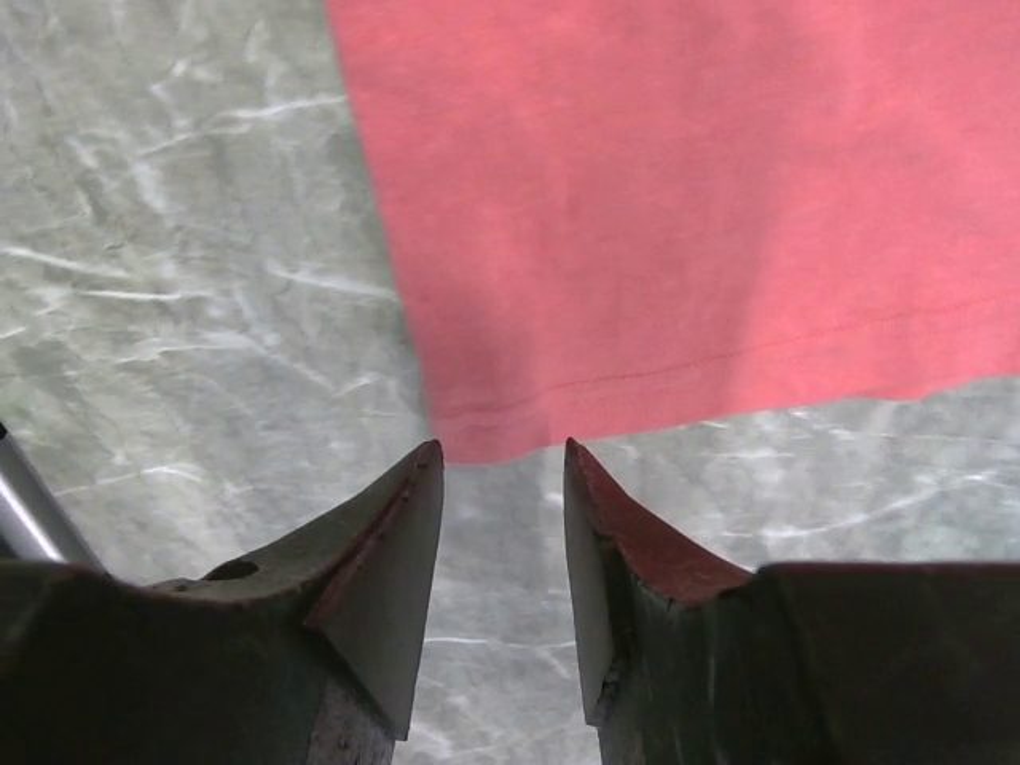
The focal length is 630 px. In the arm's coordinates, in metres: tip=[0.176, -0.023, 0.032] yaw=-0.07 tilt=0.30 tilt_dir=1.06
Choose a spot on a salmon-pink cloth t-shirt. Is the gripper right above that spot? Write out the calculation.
Salmon-pink cloth t-shirt: at (666, 211)
Spot straight below the gripper: (491, 393)
Gap right in the image ≈ 0.043 m
Gap up in the image ≈ 0.049 m
Image right, in the arm's axes = (cos(yaw), sin(yaw)) = (cos(-0.07), sin(-0.07)) = (0.998, -0.070)
Image up, in the arm's axes = (-sin(yaw), cos(yaw)) = (0.070, 0.998)
Move = gap right × image right + gap up × image up = 0.043 × (0.998, -0.070) + 0.049 × (0.070, 0.998) = (0.046, 0.046) m
Target = tip + move = (0.176, -0.023) + (0.046, 0.046) = (0.222, 0.023) m
Distance to move = √(0.046² + 0.046²) = 0.065 m
Lined up (within 0.02 m)? 0.065 ≥ 0.02, so no
